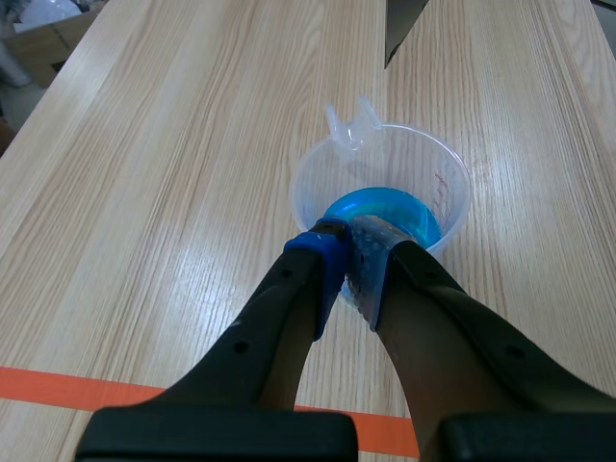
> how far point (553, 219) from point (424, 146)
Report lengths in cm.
12.8cm
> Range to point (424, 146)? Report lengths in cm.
21.2cm
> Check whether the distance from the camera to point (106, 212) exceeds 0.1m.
Yes
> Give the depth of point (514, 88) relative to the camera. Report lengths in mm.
337mm
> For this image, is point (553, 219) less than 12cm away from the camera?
No
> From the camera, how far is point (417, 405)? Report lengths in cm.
9.3cm
